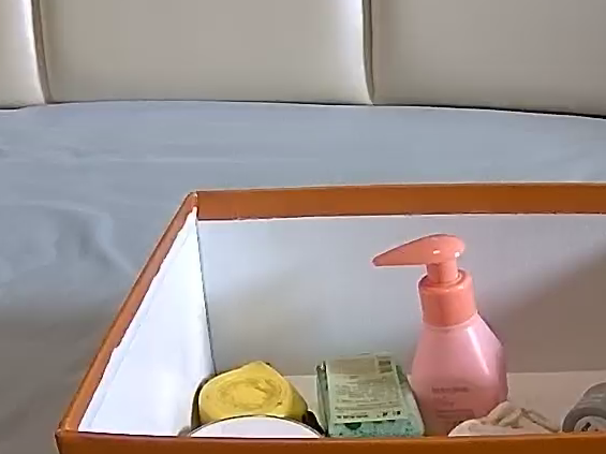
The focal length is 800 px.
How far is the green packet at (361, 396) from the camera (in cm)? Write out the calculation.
Actual span ≈ 4.6 cm
Edges: (319, 398), (413, 395)
Span in pixels = sqrt((413 - 319)^2 + (398 - 395)^2) = 94 px
Depth = focal length * actual span / span in pixels = 800 * 4.6 / 94 = 39.1 cm
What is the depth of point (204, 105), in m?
1.048
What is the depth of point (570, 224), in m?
0.406
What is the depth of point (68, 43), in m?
1.069
